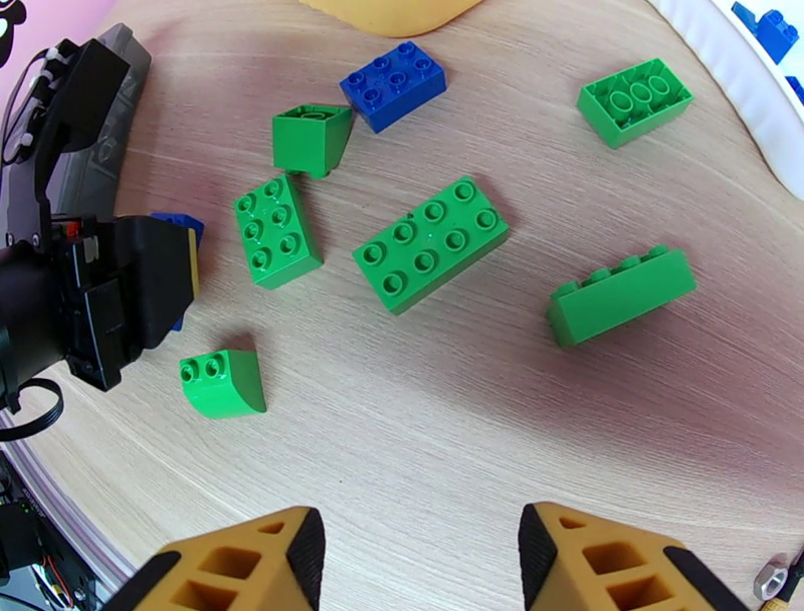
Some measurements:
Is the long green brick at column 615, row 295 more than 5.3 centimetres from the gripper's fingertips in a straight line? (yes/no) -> yes
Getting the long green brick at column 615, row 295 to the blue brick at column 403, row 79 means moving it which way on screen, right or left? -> left
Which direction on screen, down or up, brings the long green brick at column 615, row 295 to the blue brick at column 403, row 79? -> up
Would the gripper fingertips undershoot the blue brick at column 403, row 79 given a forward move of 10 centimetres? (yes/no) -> yes
